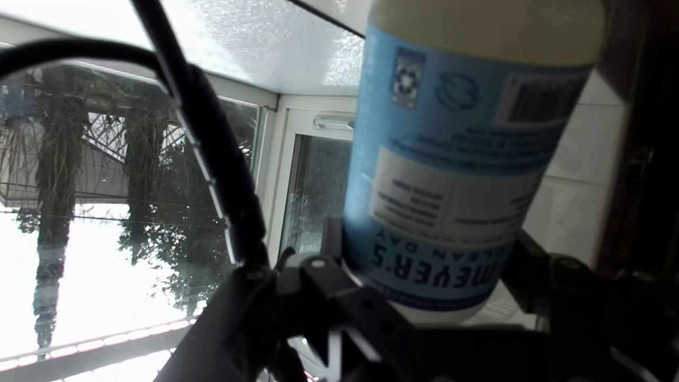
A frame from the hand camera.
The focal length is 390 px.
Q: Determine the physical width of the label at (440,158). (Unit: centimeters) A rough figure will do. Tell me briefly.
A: The label at (440,158): about 5 centimetres.
